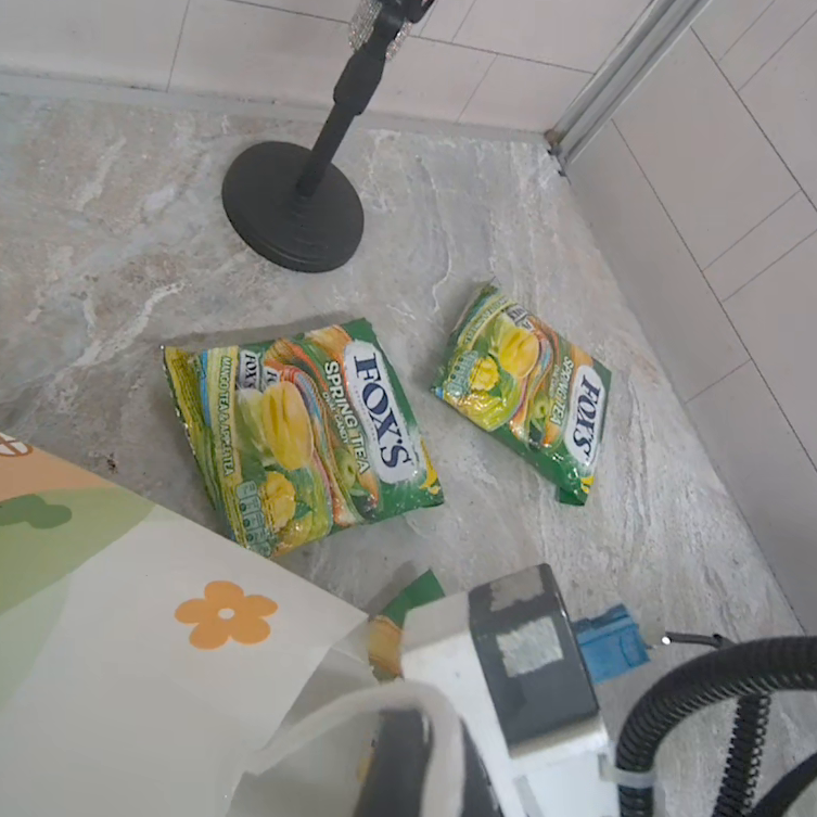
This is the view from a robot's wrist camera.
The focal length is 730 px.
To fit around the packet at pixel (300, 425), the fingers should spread 14 cm.
